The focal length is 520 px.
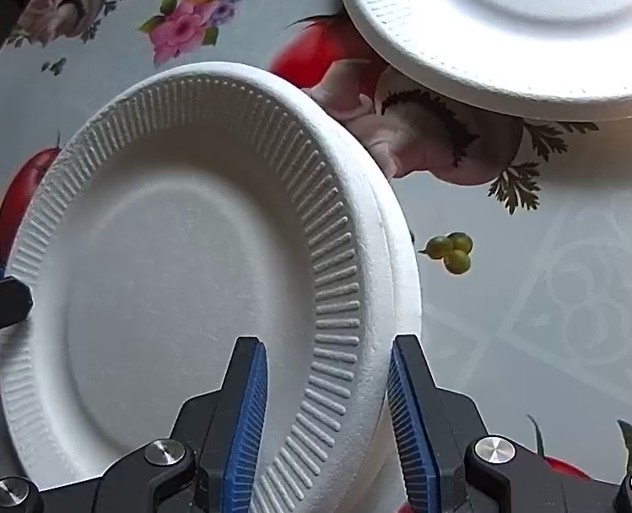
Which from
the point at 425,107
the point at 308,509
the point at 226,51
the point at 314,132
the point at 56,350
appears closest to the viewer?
the point at 308,509

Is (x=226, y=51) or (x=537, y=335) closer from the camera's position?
(x=537, y=335)

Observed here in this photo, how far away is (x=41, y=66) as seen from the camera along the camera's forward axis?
269 millimetres

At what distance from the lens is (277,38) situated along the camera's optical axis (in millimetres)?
198

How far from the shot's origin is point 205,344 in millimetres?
154

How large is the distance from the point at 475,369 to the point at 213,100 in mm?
114

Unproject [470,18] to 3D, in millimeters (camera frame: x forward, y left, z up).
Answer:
(164, -55, 84)

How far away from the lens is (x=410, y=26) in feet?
0.54

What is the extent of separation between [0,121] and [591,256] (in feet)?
1.04

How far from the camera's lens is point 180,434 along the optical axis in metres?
0.09

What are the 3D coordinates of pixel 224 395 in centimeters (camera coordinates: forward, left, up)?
(9.9, 1.8, -2.8)

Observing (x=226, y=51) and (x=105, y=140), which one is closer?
(x=105, y=140)

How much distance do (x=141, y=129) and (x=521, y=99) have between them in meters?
0.13

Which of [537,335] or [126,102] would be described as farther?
[126,102]

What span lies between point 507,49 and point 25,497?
6.88 inches

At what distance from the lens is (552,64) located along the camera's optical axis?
14.4cm

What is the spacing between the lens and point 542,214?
0.14 meters

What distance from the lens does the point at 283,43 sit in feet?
0.64

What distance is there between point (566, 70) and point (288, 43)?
108 millimetres

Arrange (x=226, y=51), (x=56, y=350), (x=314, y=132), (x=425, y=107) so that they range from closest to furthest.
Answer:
(x=314, y=132) < (x=425, y=107) < (x=56, y=350) < (x=226, y=51)

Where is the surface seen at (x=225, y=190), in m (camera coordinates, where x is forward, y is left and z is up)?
(0.161, 0.029, 0.021)

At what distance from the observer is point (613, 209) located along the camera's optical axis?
0.432 ft

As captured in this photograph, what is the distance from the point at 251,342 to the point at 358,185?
0.05 meters
